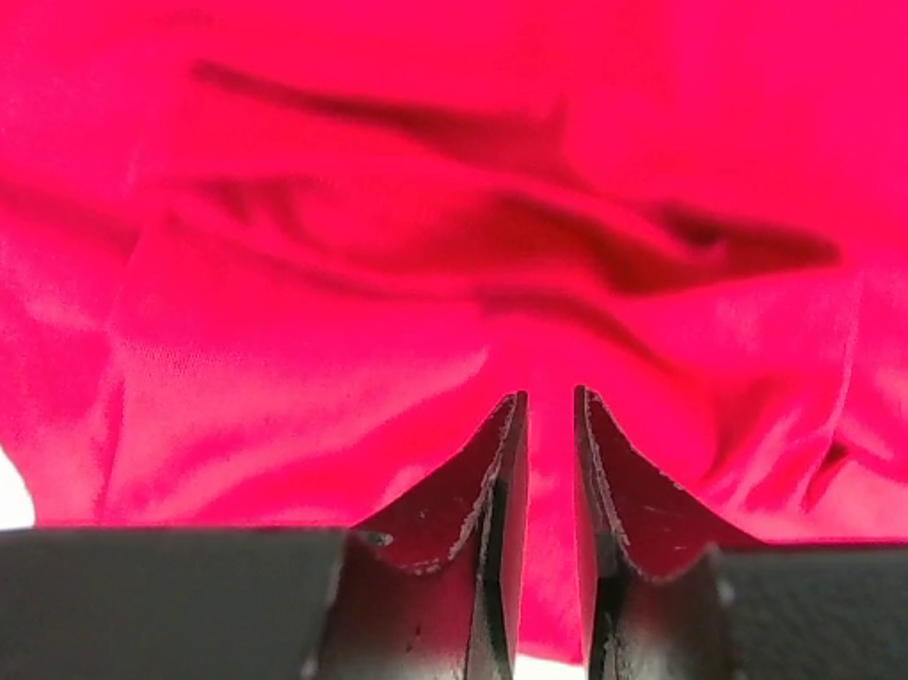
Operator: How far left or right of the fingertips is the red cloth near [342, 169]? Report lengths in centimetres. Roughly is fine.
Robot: 4cm left
